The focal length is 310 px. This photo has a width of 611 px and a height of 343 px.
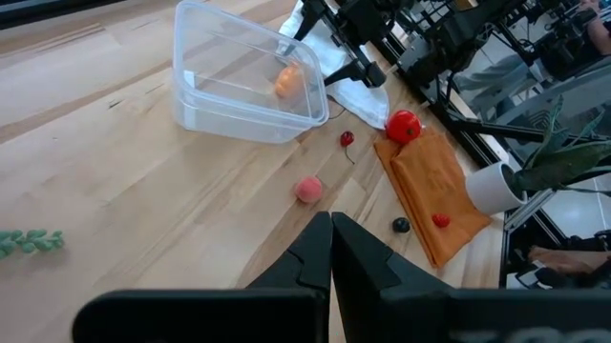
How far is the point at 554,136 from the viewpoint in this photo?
54.3 cm

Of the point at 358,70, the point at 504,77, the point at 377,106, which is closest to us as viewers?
the point at 358,70

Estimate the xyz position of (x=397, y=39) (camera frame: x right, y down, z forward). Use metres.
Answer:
(0.215, -0.323, 0.735)

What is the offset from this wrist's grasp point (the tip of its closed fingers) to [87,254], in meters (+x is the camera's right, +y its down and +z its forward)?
(-0.193, 0.048, 0.144)

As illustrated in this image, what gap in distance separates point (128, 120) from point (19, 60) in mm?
101

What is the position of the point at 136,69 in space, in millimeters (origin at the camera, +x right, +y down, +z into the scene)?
(-191, -118, 344)

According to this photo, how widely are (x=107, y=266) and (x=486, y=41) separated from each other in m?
0.714

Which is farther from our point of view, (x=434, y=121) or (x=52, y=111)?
(x=434, y=121)

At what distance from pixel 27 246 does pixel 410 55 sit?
0.731 meters

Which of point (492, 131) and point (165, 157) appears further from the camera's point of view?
point (492, 131)

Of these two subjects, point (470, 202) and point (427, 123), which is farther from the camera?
point (427, 123)

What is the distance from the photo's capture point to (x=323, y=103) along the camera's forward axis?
365 mm

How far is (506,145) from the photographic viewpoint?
2.973ft

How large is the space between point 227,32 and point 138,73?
10.9 centimetres

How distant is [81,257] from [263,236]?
0.168 m

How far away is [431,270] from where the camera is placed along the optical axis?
1.590 feet

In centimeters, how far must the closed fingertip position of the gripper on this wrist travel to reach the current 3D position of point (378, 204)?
38.1

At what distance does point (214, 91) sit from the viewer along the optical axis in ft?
1.276

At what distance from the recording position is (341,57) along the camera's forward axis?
574 millimetres

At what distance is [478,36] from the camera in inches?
23.60

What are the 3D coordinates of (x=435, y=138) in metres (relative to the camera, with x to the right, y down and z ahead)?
(0.267, -0.075, 0.641)

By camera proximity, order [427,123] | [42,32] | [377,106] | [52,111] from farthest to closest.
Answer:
[427,123] → [377,106] → [42,32] → [52,111]

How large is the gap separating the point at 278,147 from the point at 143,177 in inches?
6.64

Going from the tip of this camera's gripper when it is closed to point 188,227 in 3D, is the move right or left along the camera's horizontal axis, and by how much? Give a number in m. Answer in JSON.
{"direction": "left", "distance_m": 0.129}

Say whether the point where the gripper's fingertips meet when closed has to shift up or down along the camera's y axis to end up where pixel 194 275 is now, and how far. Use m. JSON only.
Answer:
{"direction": "down", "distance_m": 0.078}

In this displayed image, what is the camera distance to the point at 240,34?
358 mm

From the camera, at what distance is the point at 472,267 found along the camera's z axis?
55.2 cm
